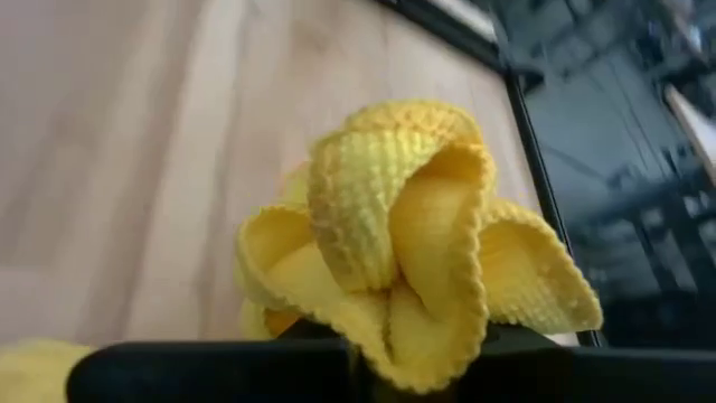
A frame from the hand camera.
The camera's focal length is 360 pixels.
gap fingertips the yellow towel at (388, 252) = 0.034 m
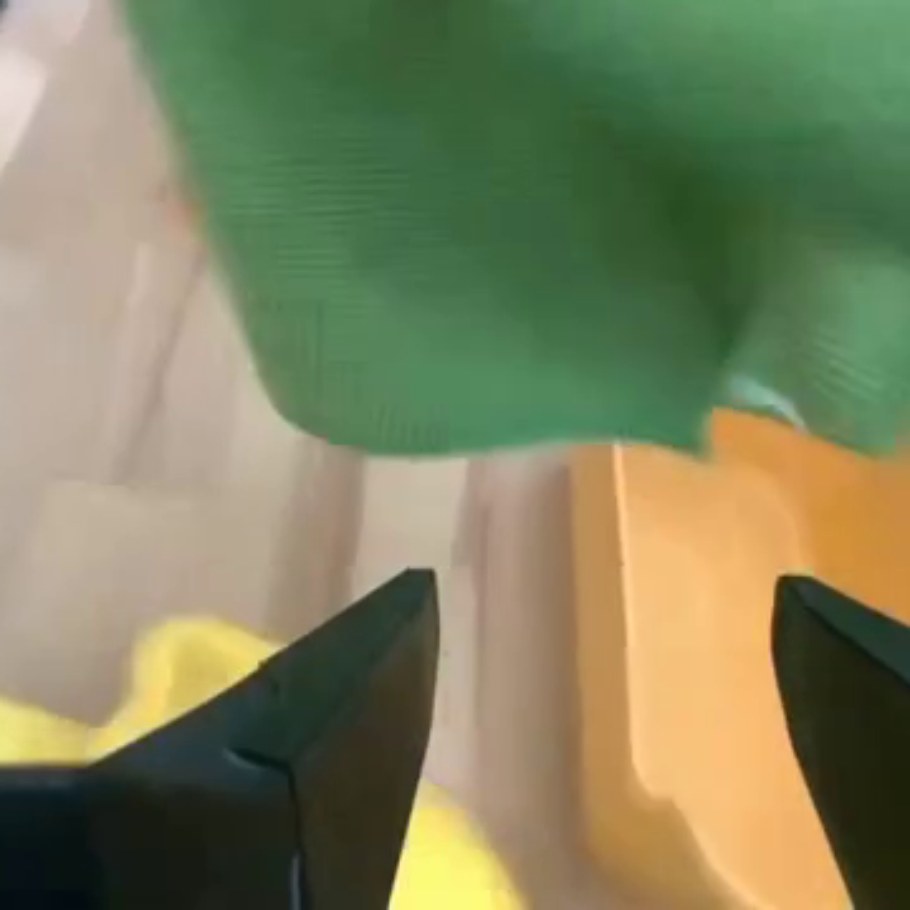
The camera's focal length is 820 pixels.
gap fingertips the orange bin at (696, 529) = 0.231 m
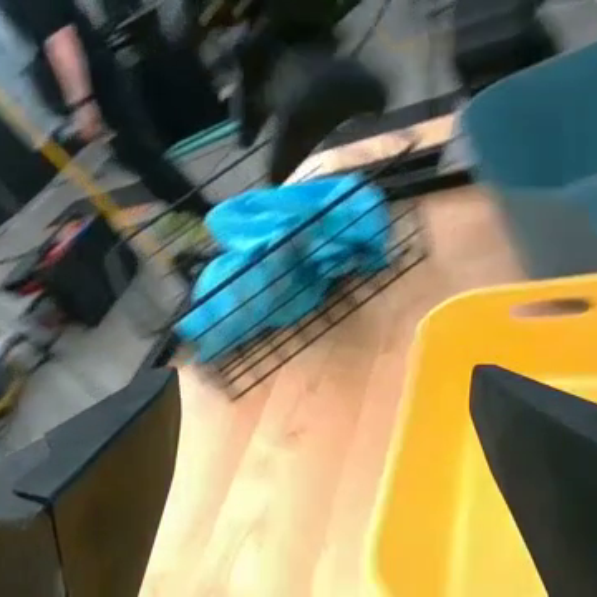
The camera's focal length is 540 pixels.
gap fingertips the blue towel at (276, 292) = 0.369 m
